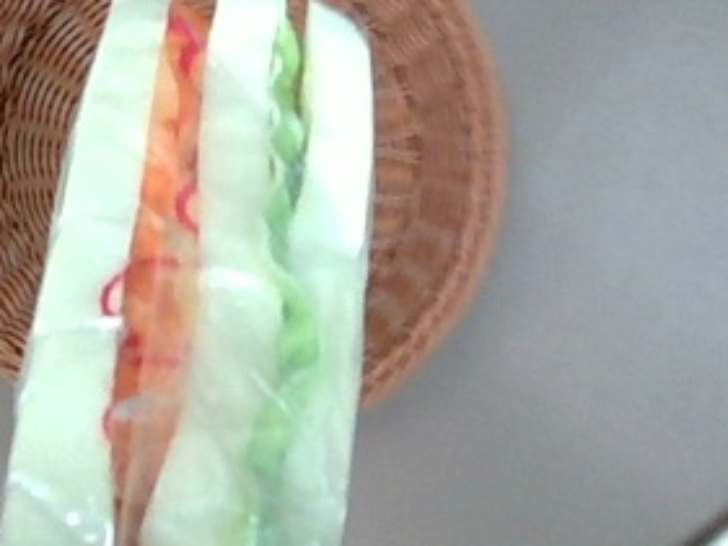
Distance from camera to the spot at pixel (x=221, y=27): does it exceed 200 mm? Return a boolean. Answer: False
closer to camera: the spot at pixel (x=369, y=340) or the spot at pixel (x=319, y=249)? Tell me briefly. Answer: The spot at pixel (x=319, y=249), I think.
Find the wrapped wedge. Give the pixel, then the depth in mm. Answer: (x=203, y=410), 122 mm
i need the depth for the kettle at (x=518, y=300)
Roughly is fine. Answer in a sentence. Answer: I don't see the kettle anywhere in the frame.
